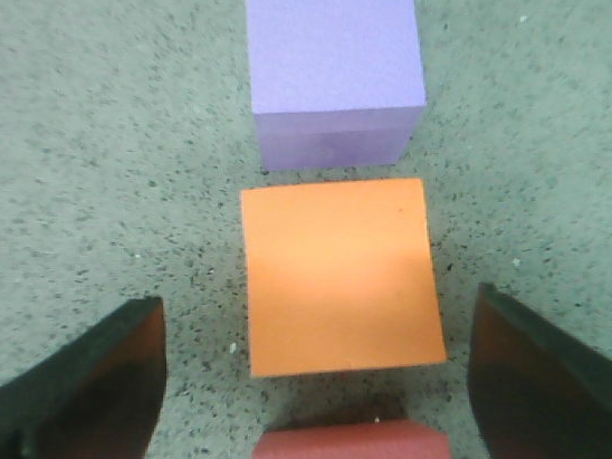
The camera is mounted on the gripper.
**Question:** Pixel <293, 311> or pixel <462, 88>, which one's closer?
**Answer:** pixel <293, 311>

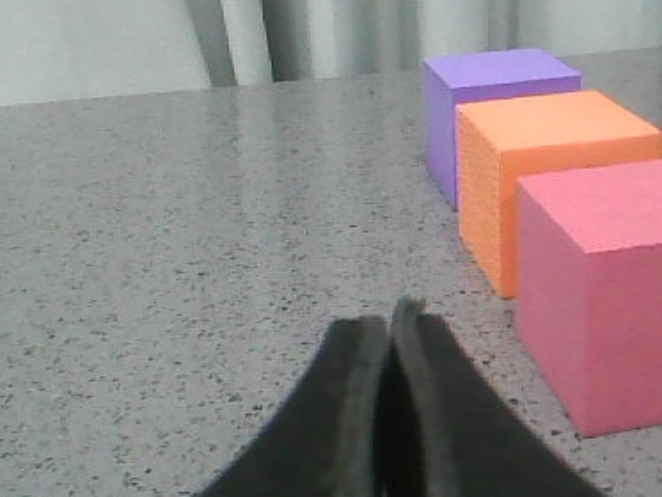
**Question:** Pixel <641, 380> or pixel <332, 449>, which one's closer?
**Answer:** pixel <332, 449>

